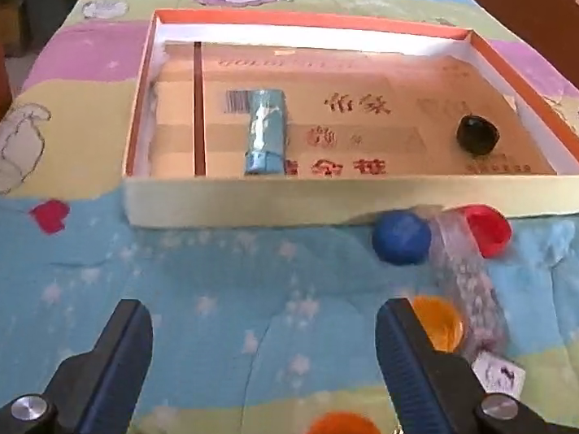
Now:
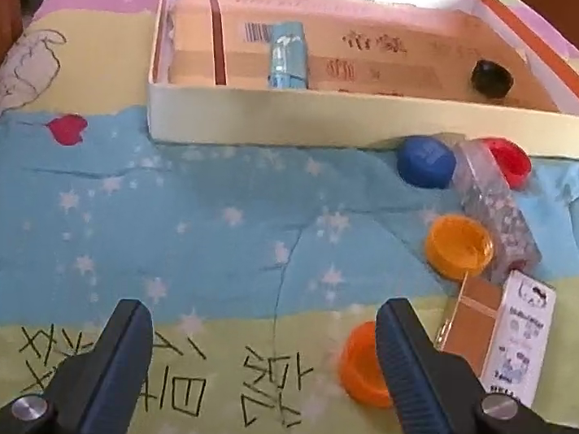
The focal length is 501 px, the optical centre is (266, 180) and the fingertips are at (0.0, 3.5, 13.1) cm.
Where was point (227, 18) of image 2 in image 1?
[209, 86]
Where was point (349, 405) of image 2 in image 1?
out of view
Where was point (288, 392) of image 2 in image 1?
out of view
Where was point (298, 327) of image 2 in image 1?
[263, 416]
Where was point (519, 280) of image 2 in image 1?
[486, 362]
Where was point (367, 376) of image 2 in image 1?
out of view
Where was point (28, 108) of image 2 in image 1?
[14, 193]
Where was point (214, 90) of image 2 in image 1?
[186, 180]
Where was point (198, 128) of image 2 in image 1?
[174, 214]
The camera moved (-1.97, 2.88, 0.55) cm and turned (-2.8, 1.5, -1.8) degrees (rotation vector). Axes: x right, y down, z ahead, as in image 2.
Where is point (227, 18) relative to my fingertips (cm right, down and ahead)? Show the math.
Match in image 1: (209, 86)
Lens distortion: too large to triangulate
Depth by eye ≈ 34.2 cm
Right of the camera ≈ -2.8 cm
Down from the camera ≈ -11.5 cm
From the fingertips = (right, down, depth) − fingertips = (-2.8, -11.5, 34.2) − (0.0, 3.5, 13.1) = (-2.8, -15.0, 21.1) cm
Would the fingertips close on that exact spot? no
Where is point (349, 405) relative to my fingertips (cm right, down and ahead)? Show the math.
Match in image 1: out of view, so can't triangulate
Depth by eye ≈ 15.3 cm
Right of the camera ≈ 2.8 cm
Down from the camera ≈ 7.5 cm
From the fingertips = (right, down, depth) − fingertips = (2.8, 7.5, 15.3) − (0.0, 3.5, 13.1) = (2.8, 4.0, 2.2) cm
Would the fingertips close on that exact spot? no
